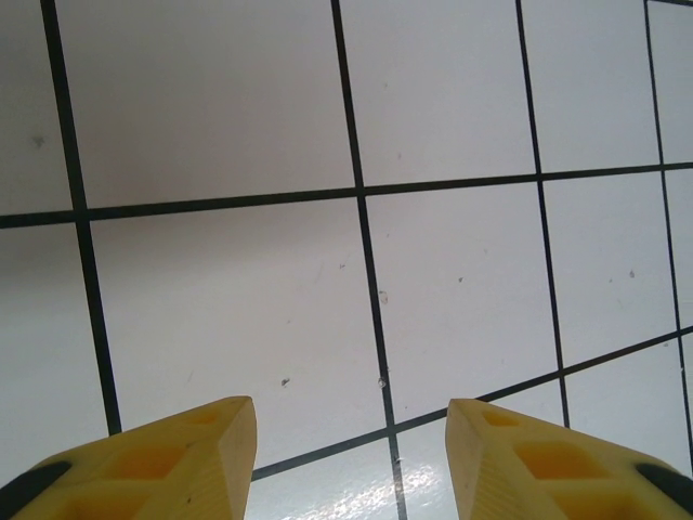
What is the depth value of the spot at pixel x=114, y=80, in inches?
Its depth is about 5.5 in.
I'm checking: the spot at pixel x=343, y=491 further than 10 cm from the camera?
Yes
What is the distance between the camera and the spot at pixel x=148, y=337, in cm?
It's about 14.3 cm away.
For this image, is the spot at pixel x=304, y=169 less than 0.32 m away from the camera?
Yes
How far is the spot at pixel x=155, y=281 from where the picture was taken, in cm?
It's about 14.4 cm away.
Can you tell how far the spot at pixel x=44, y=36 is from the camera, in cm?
I'd say 13.3 cm.
